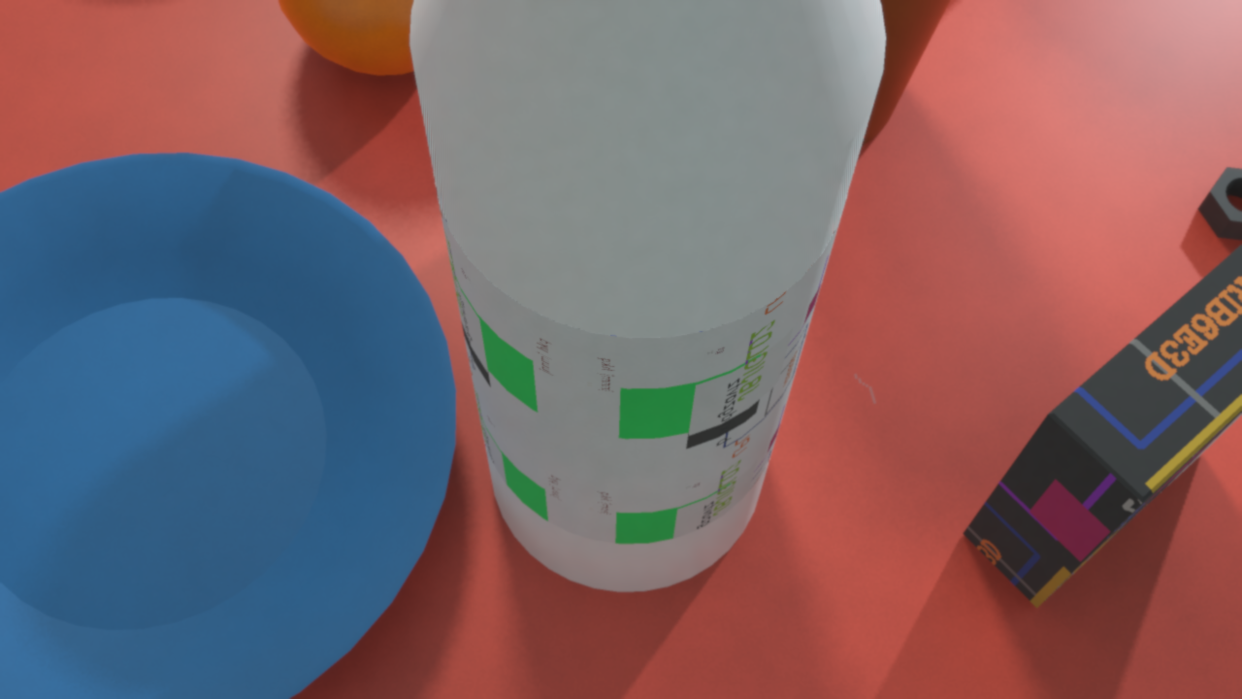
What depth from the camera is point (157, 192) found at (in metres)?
0.406

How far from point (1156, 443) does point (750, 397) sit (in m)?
0.095

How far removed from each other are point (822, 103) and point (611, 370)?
6.9cm

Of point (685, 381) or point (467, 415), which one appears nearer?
point (685, 381)

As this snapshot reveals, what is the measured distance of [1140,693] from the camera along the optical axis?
36.4 cm

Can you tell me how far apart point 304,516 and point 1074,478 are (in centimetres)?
19.8

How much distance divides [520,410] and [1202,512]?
0.209 m

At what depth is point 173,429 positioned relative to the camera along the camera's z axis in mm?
388

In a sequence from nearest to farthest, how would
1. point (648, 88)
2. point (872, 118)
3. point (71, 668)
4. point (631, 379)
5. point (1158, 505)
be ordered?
point (648, 88)
point (631, 379)
point (71, 668)
point (1158, 505)
point (872, 118)

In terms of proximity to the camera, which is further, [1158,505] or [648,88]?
[1158,505]

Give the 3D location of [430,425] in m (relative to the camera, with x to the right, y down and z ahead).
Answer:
(-0.051, 0.020, 0.372)

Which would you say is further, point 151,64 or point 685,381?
point 151,64

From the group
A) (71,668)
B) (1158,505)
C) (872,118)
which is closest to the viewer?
(71,668)

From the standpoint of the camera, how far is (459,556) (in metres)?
0.377

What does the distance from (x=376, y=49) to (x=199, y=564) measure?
0.513 feet

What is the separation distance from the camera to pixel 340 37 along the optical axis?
41.0 cm

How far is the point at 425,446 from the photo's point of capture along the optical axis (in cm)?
37.0

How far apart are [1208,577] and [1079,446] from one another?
10.0 centimetres

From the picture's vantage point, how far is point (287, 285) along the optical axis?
0.403 metres

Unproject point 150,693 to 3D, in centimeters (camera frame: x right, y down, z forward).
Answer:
(-11.6, 8.5, 34.6)

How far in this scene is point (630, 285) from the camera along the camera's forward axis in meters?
0.223

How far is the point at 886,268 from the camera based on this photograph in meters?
0.419

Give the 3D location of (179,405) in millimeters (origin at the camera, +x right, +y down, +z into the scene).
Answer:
(-124, 16, 392)
